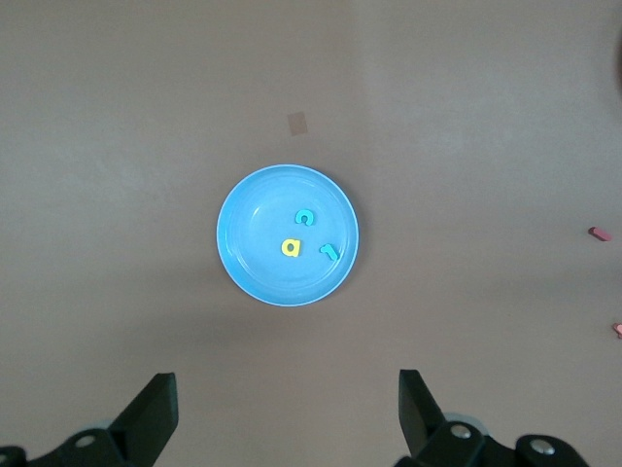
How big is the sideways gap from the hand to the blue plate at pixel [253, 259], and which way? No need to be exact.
left 8 cm

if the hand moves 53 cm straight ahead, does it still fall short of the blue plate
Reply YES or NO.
NO

